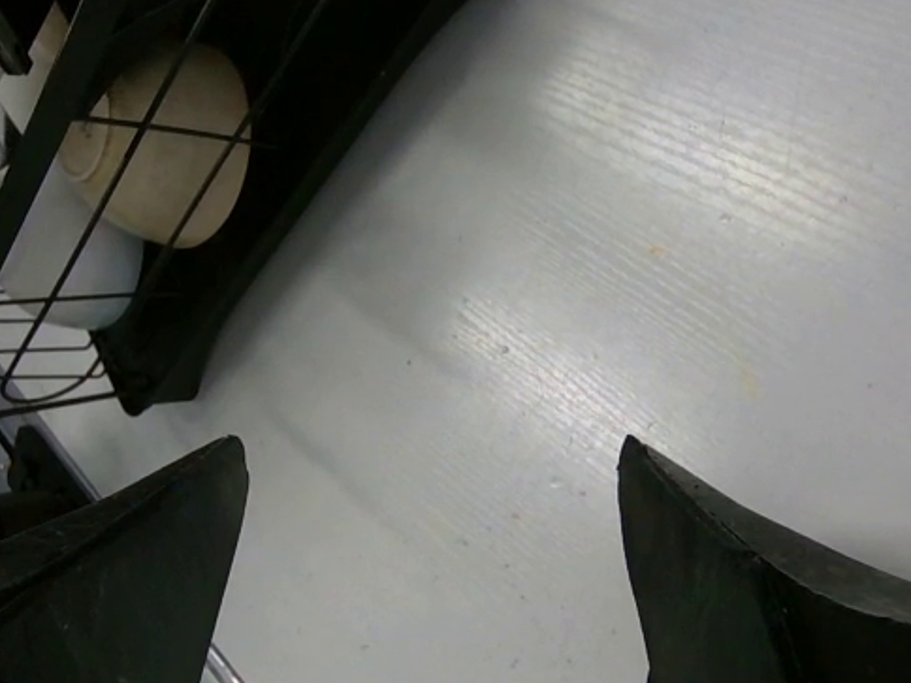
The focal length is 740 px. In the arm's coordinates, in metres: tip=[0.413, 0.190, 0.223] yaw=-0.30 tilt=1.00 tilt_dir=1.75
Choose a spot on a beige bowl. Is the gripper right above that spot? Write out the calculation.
Beige bowl: pixel (170, 166)
Spot straight below the gripper: (736, 394)
Gap right in the picture ≈ -0.246 m
Gap up in the picture ≈ 0.110 m
Picture right, in the arm's axes = (cos(yaw), sin(yaw)) = (cos(-0.30), sin(-0.30)) = (0.955, -0.296)
Picture up, in the arm's axes = (-sin(yaw), cos(yaw)) = (0.296, 0.955)
Move = gap right · picture right + gap up · picture up = -0.246 · (0.955, -0.296) + 0.110 · (0.296, 0.955) = (-0.202, 0.178) m
Target = tip + move = (0.413, 0.190) + (-0.202, 0.178) = (0.211, 0.368) m
Length of the move = √((-0.202)² + 0.178²) = 0.269 m
Lined up (within 0.02 m)? 0.269 ≥ 0.02, so no
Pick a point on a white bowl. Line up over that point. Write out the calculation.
White bowl: pixel (111, 256)
Spot straight below the gripper: (736, 394)
Gap right in the picture ≈ -0.352 m
Gap up in the picture ≈ 0.075 m
Picture right, in the arm's axes = (cos(yaw), sin(yaw)) = (cos(-0.30), sin(-0.30)) = (0.955, -0.296)
Picture up, in the arm's axes = (-sin(yaw), cos(yaw)) = (0.296, 0.955)
Move = gap right · picture right + gap up · picture up = -0.352 · (0.955, -0.296) + 0.075 · (0.296, 0.955) = (-0.314, 0.176) m
Target = tip + move = (0.413, 0.190) + (-0.314, 0.176) = (0.099, 0.366) m
Length of the move = √((-0.314)² + 0.176²) = 0.360 m
Already lined up (within 0.02 m)? 0.360 ≥ 0.02, so no
